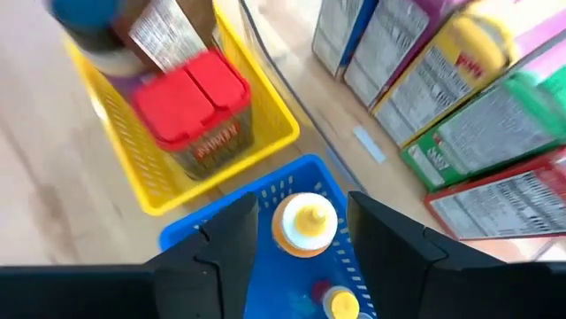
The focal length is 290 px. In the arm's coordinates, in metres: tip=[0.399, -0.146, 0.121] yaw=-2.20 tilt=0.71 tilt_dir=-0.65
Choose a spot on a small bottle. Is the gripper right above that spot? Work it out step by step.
Small bottle: pixel (305, 218)
Going straight down, the gripper lands at: (304, 217)
Offset right in the picture ≈ 0.001 m
Offset up in the picture ≈ -0.001 m
Picture right, in the arm's axes = (cos(yaw), sin(yaw)) = (cos(-2.20), sin(-2.20)) = (-0.589, -0.808)
Picture up, in the arm's axes = (-sin(yaw), cos(yaw)) = (0.808, -0.589)
Move = offset right * picture right + offset up * picture up = 0.001 * (-0.589, -0.808) + (-0.001) * (0.808, -0.589) = (-0.001, 0.000) m
Target = tip + move = (0.399, -0.146) + (-0.001, 0.000) = (0.398, -0.146) m
Distance to move = sqrt((-0.001)^2 + 0.000^2) = 0.001 m
Lined up (within 0.02 m)? 0.001 < 0.02, so yes
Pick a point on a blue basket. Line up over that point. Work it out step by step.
Blue basket: pixel (279, 298)
Going straight down, the gripper lands at: (304, 217)
Offset right in the picture ≈ -0.010 m
Offset up in the picture ≈ -0.044 m
Picture right, in the arm's axes = (cos(yaw), sin(yaw)) = (cos(-2.20), sin(-2.20)) = (-0.589, -0.808)
Picture up, in the arm's axes = (-sin(yaw), cos(yaw)) = (0.808, -0.589)
Move = offset right * picture right + offset up * picture up = -0.010 * (-0.589, -0.808) + (-0.044) * (0.808, -0.589) = (-0.030, 0.034) m
Target = tip + move = (0.399, -0.146) + (-0.030, 0.034) = (0.369, -0.112) m
Distance to move = sqrt((-0.030)^2 + 0.034^2) = 0.045 m
Lined up to begin with (within 0.02 m)? 0.045 >= 0.02, so no
